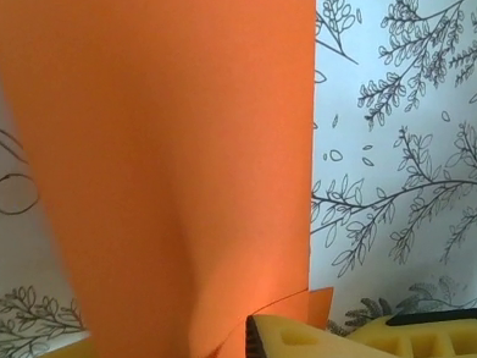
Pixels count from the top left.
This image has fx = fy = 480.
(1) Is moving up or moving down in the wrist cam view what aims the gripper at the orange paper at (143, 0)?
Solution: up
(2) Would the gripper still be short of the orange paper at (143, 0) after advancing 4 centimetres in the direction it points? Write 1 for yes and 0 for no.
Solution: 0
